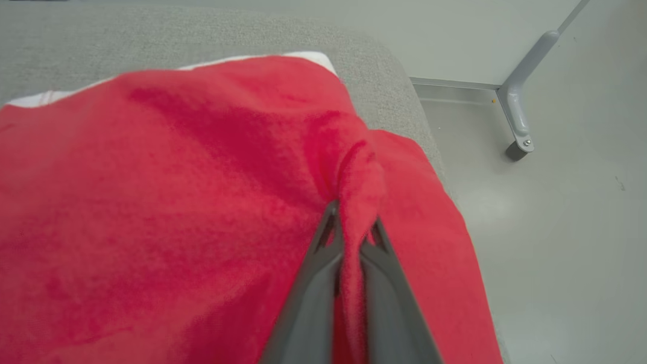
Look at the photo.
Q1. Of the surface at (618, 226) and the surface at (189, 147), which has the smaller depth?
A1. the surface at (189, 147)

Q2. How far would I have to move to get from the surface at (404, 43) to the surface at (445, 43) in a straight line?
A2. 9.5 cm

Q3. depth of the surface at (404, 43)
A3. 65.7 cm

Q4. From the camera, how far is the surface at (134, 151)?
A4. 12.1 cm

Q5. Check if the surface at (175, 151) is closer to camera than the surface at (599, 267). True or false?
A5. true

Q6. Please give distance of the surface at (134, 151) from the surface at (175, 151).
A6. 1.5 cm

